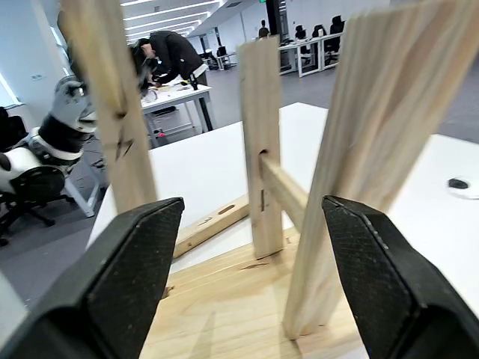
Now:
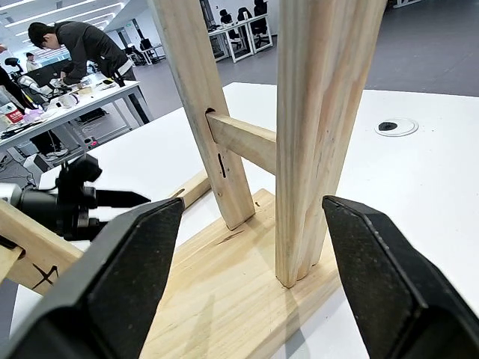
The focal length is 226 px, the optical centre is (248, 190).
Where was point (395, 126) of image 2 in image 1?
[466, 186]
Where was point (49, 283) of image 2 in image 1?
hidden
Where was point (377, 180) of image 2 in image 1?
[434, 244]
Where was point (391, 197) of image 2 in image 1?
[446, 267]
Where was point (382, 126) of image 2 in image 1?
[452, 182]
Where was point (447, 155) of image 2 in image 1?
out of view
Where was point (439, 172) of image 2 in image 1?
out of view
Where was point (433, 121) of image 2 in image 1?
out of view
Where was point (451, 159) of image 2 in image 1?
out of view
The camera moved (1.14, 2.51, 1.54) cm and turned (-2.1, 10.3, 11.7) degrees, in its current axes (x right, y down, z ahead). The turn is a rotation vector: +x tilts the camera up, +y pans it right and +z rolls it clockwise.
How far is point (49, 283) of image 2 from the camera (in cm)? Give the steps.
Match in image 1: hidden, so can't triangulate
Estimated depth ≈ 18.2 cm
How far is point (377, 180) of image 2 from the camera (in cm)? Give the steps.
Match in image 1: (434, 244)
Lens distortion: small
Corrected for the turn = (434, 244) rotated by (2.1, -10.3, -11.7) degrees = (379, 199)
Shift in y = 199 - 180 = 19 px
Pixels from centre = 199 - 190 = 9 px
Depth = (focal length * move down - pixels from centre * move ahead) / shift = (226 * 2.51 - 9 * 1.54) / 19 = (567.26 - 13.86) / 19 = 553.4 / 19 = 29.1 cm
